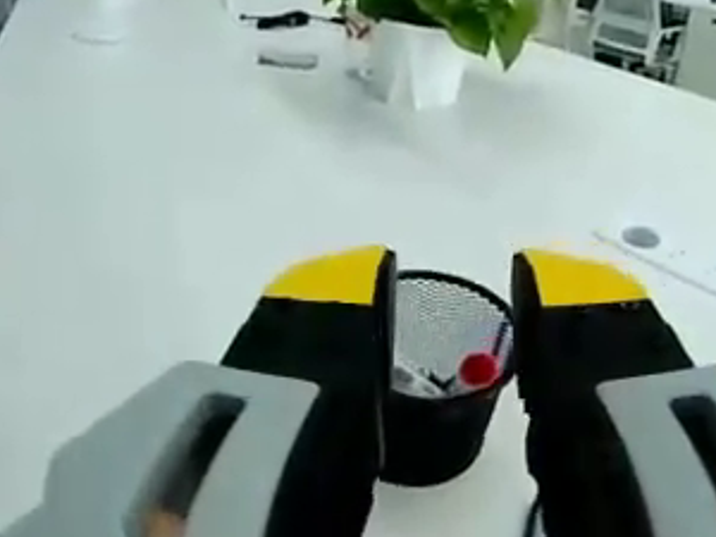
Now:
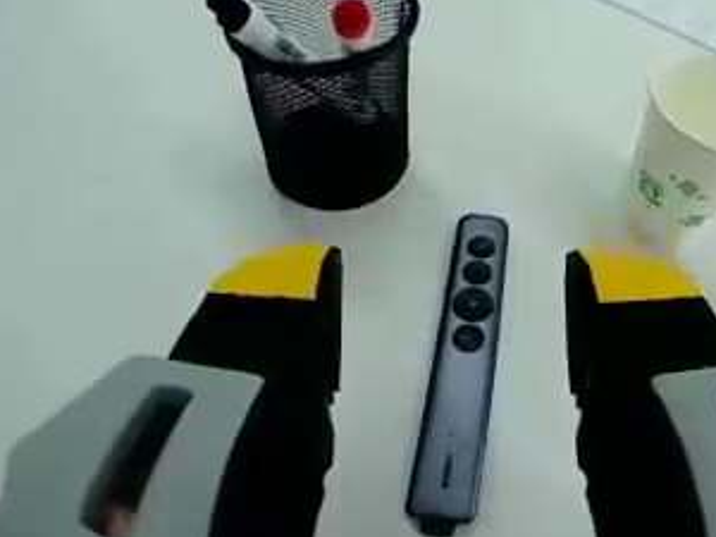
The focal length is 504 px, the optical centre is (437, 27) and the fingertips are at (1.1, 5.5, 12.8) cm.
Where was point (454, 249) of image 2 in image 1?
[527, 533]
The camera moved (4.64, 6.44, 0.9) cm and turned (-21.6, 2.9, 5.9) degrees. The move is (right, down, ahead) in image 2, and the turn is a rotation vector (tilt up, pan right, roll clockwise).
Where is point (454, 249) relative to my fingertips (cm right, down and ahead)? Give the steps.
Same point in image 1: (527, 533)
Lens distortion: too large to triangulate
Estimated depth ~ 21.4 cm
Right of the camera ~ 0.8 cm
Down from the camera ~ 10.1 cm
From the fingertips = (right, down, depth) - fingertips = (0.8, 10.1, 21.4) - (1.1, 5.5, 12.8) = (-0.3, 4.6, 8.6) cm
Is that point where the fingertips would close? no
